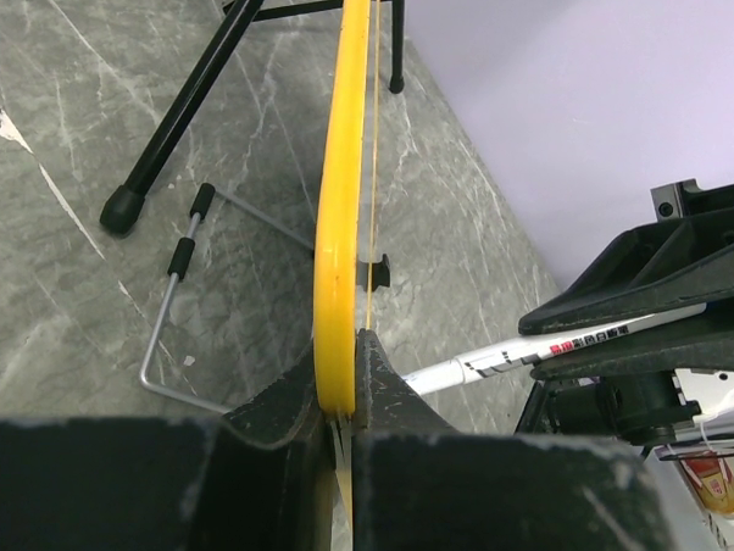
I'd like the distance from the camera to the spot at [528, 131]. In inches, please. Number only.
28.7
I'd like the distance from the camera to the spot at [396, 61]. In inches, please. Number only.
22.2
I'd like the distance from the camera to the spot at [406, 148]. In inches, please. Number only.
22.9
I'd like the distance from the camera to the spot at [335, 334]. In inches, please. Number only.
3.0
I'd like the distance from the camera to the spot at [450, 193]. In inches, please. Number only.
24.3
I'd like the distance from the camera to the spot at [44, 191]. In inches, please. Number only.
10.4
